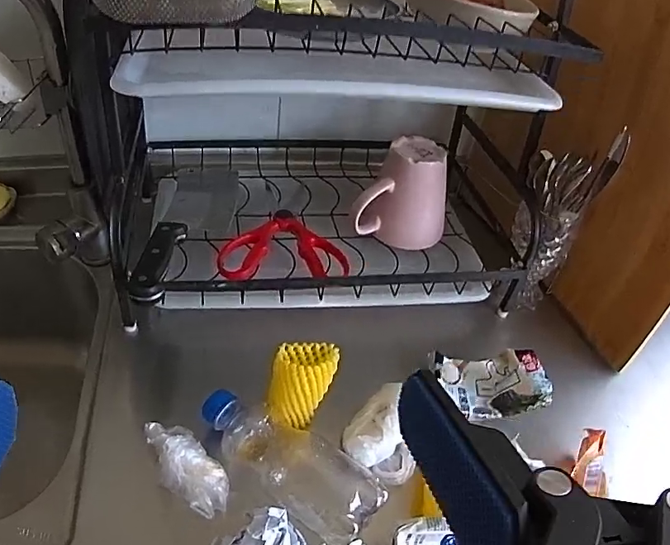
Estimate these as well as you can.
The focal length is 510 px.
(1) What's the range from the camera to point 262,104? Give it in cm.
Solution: Roughly 60.1 centimetres
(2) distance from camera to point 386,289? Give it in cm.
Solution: Roughly 51.0 centimetres
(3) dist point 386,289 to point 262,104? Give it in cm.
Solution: Roughly 27.8 centimetres
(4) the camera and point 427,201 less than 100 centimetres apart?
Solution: Yep
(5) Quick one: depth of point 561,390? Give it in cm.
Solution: Roughly 49.7 centimetres
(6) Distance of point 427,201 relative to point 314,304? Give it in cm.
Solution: Roughly 16.4 centimetres
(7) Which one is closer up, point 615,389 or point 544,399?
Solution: Point 544,399
